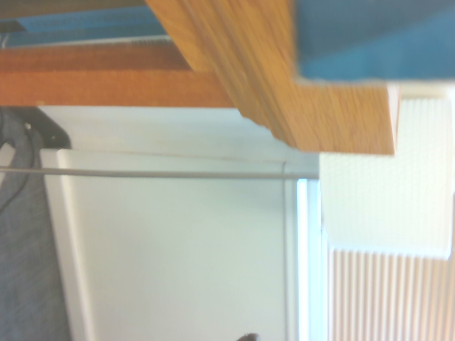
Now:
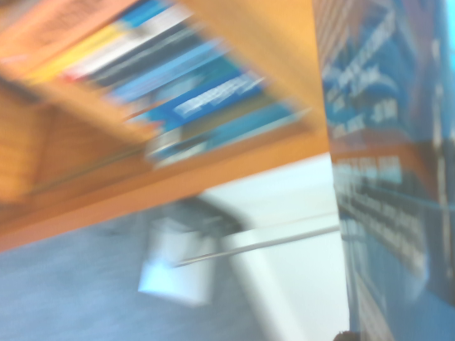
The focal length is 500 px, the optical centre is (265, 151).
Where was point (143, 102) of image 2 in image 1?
out of view
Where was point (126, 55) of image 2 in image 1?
out of view
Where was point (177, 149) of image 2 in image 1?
out of view
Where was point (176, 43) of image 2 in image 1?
out of view
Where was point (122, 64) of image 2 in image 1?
out of view
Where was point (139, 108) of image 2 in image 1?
out of view
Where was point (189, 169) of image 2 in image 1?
out of view
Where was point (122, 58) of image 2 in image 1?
out of view
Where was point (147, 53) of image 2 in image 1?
out of view
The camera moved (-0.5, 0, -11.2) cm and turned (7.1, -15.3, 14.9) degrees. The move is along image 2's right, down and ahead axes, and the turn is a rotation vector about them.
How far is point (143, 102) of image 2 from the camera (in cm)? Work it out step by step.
Match in image 1: out of view, so can't triangulate
Depth ≈ 42.6 cm
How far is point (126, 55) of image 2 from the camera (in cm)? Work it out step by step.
Match in image 1: out of view, so can't triangulate
Depth ≈ 37.7 cm
